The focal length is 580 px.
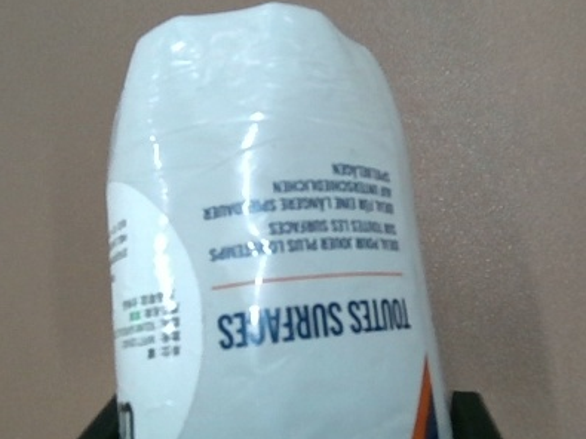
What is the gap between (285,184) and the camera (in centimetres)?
11.1

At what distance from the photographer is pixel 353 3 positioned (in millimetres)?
195

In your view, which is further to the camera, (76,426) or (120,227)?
(76,426)

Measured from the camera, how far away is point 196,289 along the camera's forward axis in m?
0.107

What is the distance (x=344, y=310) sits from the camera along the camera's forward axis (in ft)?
0.353

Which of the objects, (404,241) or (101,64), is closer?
(404,241)

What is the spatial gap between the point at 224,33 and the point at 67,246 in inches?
4.33

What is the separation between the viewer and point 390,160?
0.408 feet

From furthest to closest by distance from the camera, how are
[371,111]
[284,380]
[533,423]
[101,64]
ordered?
[101,64]
[533,423]
[371,111]
[284,380]

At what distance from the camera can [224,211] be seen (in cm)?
10.9

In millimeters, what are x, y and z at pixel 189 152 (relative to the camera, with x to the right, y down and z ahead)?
(-20, -13, 116)

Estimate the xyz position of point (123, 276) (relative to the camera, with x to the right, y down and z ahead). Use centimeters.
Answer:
(-3.3, 1.1, 11.6)

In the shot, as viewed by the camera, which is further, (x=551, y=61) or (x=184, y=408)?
(x=551, y=61)

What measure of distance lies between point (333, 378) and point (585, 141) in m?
0.116

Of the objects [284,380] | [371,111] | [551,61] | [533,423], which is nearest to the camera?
[284,380]

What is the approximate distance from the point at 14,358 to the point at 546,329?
168 mm

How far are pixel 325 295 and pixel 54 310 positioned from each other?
0.124m

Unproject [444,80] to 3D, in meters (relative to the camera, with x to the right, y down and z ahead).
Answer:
(0.049, -0.045, 0.182)

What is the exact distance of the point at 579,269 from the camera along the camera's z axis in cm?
16.0

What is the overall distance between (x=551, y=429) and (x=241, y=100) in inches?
4.77

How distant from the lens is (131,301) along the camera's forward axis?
11.4 cm

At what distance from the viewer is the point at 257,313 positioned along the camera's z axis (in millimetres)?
104
